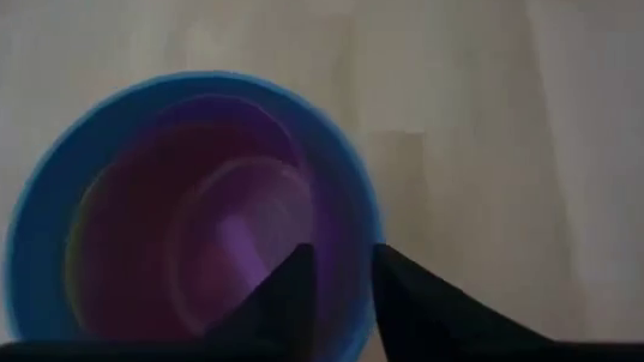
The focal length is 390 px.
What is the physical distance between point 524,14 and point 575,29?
0.038 metres

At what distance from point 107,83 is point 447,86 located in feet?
0.854

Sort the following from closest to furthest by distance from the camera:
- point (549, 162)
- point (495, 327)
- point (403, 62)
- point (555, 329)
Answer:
1. point (495, 327)
2. point (555, 329)
3. point (549, 162)
4. point (403, 62)

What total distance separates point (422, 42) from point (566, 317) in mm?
211

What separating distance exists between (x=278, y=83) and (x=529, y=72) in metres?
0.184

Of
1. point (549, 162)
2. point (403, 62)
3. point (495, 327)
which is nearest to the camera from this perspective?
point (495, 327)

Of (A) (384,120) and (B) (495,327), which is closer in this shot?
(B) (495,327)

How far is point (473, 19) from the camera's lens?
30.5cm

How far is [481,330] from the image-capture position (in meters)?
0.061

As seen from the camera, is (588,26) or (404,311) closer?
(404,311)

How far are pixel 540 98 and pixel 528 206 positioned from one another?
3.22 inches

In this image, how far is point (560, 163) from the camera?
265 mm

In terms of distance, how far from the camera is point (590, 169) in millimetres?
263

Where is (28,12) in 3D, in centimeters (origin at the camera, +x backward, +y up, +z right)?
(-32.7, 14.4, -25.2)

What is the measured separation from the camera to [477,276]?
0.800ft

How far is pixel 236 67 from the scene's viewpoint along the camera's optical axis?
0.300m

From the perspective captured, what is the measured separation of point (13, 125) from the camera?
293 mm

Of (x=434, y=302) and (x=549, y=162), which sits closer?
(x=434, y=302)

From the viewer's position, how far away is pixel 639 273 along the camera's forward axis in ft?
0.788

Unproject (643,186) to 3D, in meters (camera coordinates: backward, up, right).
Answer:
(-0.257, -0.004, 0.211)

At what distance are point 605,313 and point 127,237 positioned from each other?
0.279 metres

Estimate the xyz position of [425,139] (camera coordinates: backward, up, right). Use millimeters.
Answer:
(-274, 29, 72)

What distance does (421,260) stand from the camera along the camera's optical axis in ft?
0.815
